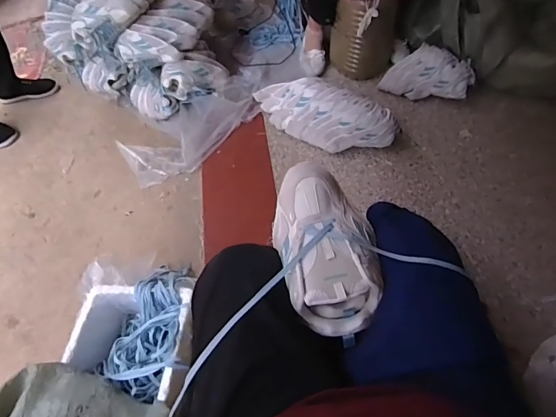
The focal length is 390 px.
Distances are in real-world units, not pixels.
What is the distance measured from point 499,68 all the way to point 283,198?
3.411ft

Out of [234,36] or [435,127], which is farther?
[234,36]

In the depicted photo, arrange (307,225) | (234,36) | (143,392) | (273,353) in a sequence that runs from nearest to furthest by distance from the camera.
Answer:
1. (273,353)
2. (307,225)
3. (143,392)
4. (234,36)

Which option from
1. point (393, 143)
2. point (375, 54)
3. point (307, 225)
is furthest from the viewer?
point (375, 54)

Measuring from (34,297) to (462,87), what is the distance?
138.7 cm

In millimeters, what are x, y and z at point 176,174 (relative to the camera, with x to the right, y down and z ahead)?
(-312, -106, 1195)

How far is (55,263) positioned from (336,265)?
93.8 centimetres

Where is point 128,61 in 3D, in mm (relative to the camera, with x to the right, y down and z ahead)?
(-468, -464, 1208)

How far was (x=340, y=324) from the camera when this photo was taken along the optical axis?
50.4 centimetres

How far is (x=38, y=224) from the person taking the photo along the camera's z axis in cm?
119.7

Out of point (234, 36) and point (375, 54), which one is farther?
point (234, 36)

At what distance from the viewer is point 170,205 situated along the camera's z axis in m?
1.144

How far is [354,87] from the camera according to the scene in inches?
52.58

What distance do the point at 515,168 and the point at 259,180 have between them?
740 mm

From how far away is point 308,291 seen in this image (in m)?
0.485

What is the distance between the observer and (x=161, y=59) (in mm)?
1193

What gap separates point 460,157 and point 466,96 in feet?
0.725

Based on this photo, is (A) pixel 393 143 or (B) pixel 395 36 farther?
(B) pixel 395 36

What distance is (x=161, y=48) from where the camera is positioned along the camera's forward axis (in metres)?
1.176

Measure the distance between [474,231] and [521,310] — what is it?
0.219 m

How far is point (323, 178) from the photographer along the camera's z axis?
21.68 inches

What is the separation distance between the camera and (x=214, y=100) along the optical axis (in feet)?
4.195

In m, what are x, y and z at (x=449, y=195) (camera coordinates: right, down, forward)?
(0.482, -0.039, 1.061)
